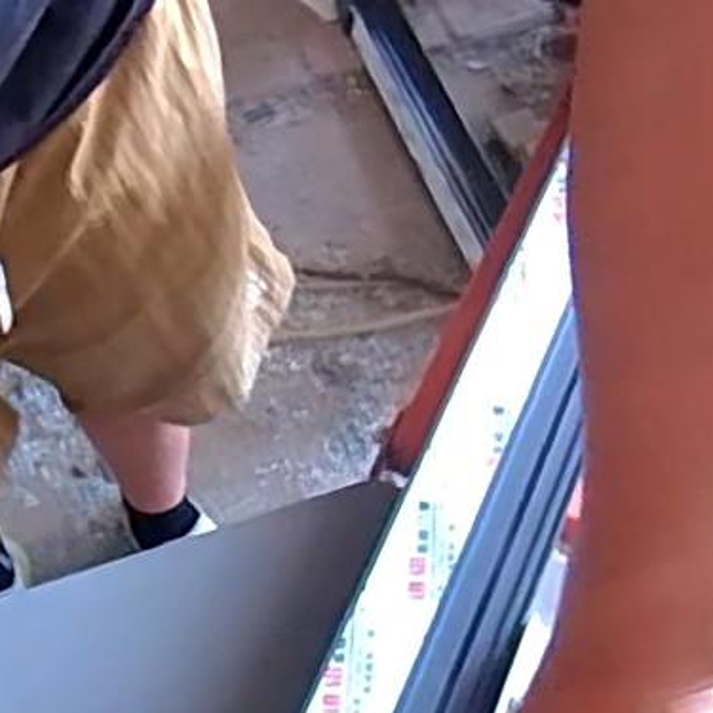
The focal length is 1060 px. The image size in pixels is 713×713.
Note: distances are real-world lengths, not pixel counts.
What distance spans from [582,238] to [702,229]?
5.1 centimetres

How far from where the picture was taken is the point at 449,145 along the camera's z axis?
1.667 meters

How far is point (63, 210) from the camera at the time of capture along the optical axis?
61.5cm

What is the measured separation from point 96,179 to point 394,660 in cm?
33.5

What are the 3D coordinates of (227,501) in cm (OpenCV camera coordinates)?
(-17.1, 19.1, 137.8)

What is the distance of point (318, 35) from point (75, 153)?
4.241ft

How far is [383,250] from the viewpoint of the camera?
1620mm

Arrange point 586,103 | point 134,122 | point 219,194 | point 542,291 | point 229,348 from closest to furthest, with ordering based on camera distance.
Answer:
point 586,103, point 542,291, point 134,122, point 219,194, point 229,348

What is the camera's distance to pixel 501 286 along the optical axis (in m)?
0.536

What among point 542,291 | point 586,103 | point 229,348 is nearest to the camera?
point 586,103

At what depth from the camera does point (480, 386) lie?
502 millimetres

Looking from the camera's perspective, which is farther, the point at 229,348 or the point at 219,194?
the point at 229,348

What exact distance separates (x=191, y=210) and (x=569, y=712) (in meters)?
0.436

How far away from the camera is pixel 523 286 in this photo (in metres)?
0.532

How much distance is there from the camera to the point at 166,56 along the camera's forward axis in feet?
1.987

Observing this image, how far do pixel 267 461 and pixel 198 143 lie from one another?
0.807 m

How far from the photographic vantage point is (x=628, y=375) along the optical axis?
0.337m

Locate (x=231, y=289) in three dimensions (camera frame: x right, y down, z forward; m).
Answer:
(-0.093, -0.047, 0.786)

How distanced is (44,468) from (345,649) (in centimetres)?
104.6

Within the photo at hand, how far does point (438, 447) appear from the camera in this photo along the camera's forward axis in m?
0.484

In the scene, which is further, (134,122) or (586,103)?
(134,122)

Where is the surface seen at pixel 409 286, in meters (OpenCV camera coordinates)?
(0.074, -0.097, 1.571)
